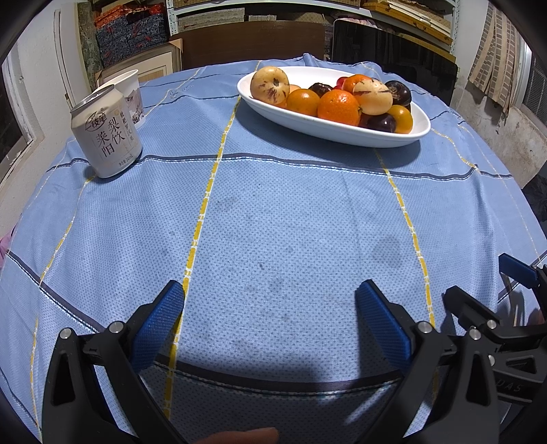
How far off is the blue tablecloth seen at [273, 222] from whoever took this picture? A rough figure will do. The blue tablecloth seen at [273, 222] sits about 140 millimetres away.
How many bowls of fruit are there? There is one bowl of fruit.
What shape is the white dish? Long oval
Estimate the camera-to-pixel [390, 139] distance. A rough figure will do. It's roughly 151 millimetres from the lens.
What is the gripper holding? The gripper isn't holding anything.
